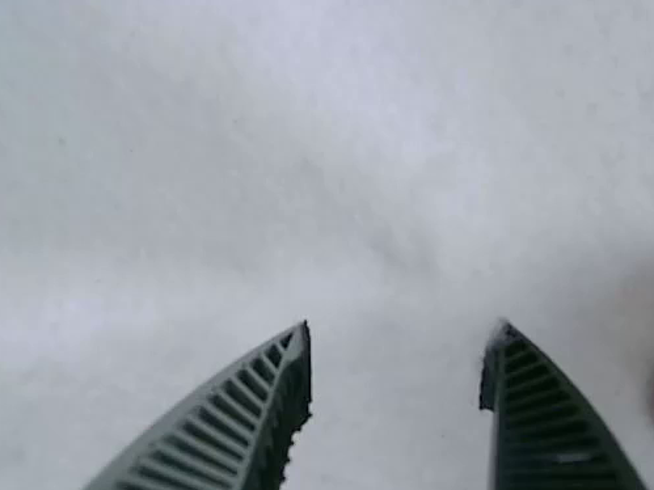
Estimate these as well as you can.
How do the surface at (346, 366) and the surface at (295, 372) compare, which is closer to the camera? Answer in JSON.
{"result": "surface at (295, 372)"}
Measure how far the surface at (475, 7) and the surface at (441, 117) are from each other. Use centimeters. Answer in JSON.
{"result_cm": 2.8}
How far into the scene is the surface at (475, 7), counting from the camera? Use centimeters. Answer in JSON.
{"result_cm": 14.3}
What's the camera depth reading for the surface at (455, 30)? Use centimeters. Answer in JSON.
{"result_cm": 14.3}
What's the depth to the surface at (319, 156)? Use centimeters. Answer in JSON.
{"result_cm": 14.4}
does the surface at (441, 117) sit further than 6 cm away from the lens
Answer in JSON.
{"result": true}
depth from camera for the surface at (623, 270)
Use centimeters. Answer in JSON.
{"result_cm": 15.1}
